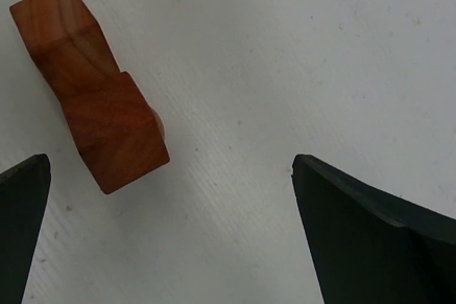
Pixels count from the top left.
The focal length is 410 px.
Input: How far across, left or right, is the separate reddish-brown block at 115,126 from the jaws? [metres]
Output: Left by 0.022m
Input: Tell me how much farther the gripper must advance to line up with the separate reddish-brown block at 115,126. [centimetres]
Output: 0.8cm
